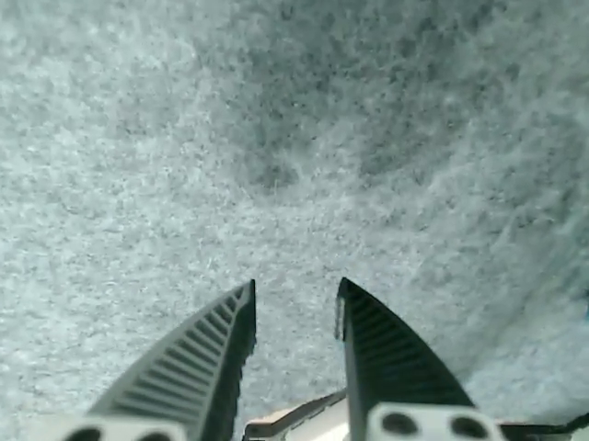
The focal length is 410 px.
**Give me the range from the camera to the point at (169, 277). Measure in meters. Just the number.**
0.164

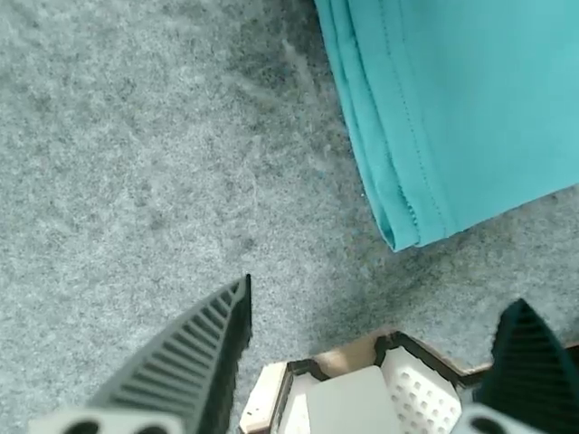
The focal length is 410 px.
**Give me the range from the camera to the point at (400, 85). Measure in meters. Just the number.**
0.162

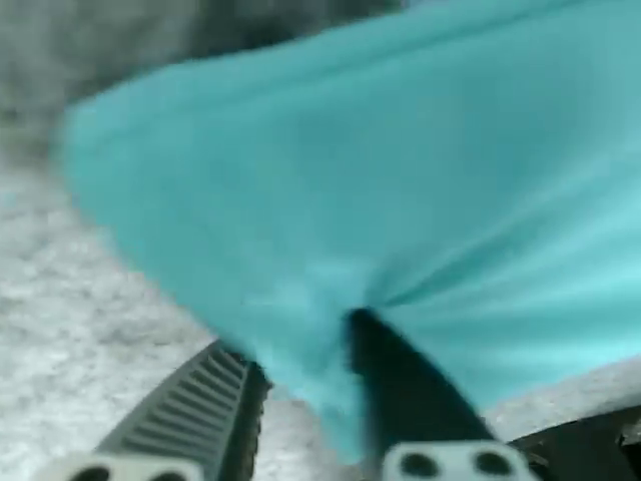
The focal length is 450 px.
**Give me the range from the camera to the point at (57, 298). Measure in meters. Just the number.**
0.099

